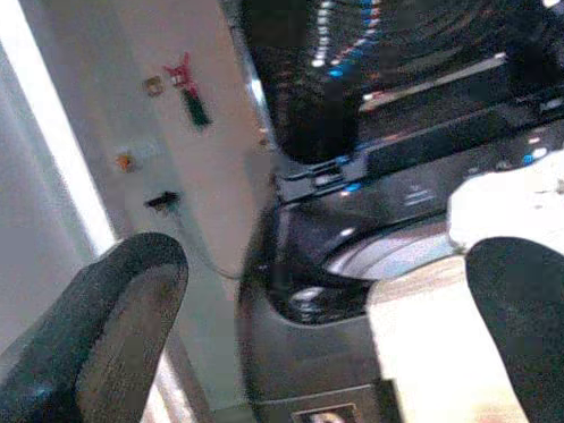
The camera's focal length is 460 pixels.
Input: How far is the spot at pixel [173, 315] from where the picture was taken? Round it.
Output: About 10 cm.
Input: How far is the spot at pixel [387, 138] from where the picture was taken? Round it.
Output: About 71 cm.
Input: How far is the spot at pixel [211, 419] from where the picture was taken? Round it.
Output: About 37 cm.
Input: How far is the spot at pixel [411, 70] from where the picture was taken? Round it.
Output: About 66 cm.
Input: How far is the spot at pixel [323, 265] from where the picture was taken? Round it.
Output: About 68 cm.
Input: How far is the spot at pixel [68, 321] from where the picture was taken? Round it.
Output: About 7 cm.
